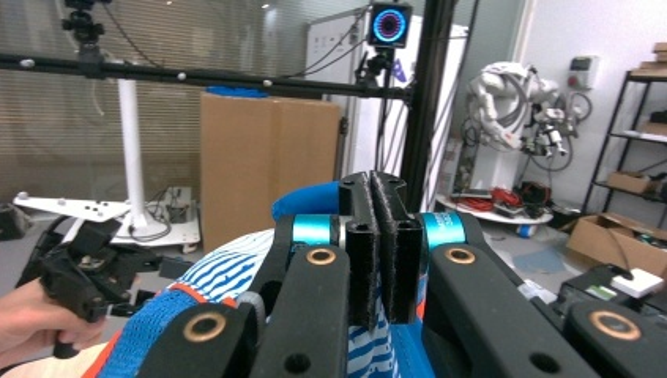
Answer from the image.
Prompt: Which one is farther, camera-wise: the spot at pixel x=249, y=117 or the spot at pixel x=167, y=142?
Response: The spot at pixel x=167, y=142.

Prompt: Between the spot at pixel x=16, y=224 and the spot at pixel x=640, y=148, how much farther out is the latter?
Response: 0.74 m.

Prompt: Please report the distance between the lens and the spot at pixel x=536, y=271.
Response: 2.17 m.

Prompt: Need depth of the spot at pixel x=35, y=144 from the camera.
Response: 2.09 m.

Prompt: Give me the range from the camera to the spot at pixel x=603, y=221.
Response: 2.32 m.

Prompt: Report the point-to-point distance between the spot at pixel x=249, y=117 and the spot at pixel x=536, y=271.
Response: 1.98 m.

